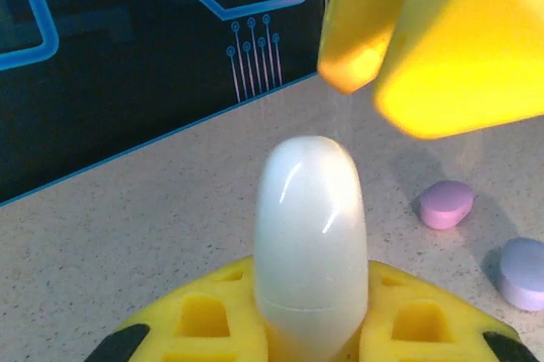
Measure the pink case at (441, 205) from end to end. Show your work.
Real size ~ 5.1 cm
Edges: (418, 205), (472, 205)
Size in pixels = 472 - 418 = 54 px
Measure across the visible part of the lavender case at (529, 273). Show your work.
Real size ~ 5.7 cm
Edges: (529, 238), (529, 311)
Size in pixels = 311 - 238 = 73 px
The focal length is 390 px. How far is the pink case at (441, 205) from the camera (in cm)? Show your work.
Depth = focal length * real size / size in pixels = 390 * 5.1 / 54 = 36.8 cm
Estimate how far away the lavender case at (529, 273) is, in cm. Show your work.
Depth = focal length * real size / size in pixels = 390 * 5.7 / 73 = 30.5 cm
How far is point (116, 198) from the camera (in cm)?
45.4
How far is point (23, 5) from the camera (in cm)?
45.3
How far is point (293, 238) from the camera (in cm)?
6.2
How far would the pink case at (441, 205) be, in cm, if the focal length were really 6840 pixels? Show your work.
Depth = focal length * real size / size in pixels = 6840 * 5.1 / 54 = 646.0 cm
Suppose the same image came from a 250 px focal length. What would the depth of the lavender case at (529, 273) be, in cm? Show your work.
Depth = focal length * real size / size in pixels = 250 * 5.7 / 73 = 19.5 cm
